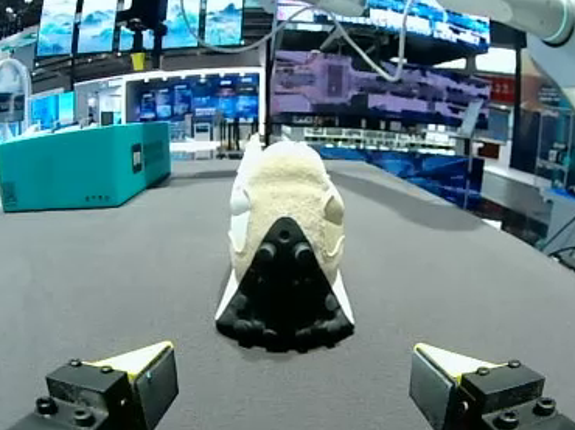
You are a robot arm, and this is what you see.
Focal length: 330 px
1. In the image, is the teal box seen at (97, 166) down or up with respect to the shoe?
up
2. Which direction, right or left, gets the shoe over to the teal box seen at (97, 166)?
left
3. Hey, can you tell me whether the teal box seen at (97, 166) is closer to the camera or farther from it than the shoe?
farther
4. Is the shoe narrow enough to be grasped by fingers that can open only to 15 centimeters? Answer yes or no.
yes
